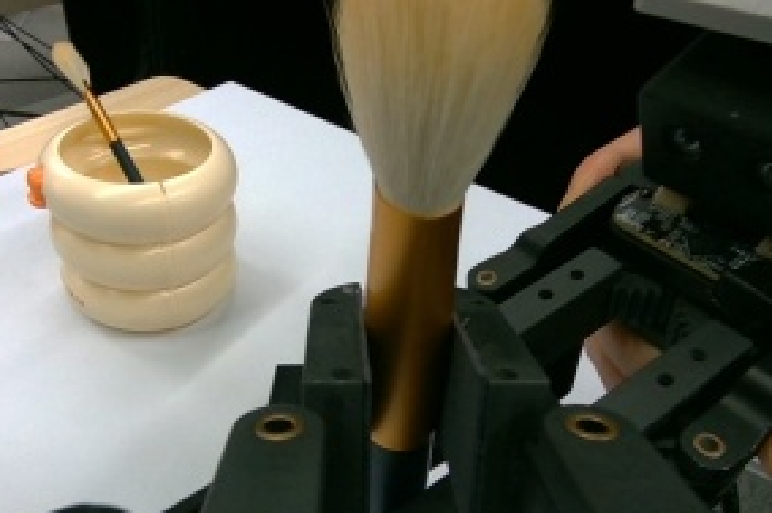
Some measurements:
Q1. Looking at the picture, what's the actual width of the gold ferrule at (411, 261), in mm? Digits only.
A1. 13

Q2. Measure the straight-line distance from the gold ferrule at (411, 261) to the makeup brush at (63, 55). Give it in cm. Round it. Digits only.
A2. 30

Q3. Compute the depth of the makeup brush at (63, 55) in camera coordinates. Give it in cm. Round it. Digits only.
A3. 30

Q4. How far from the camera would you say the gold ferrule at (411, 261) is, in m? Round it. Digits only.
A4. 0.08

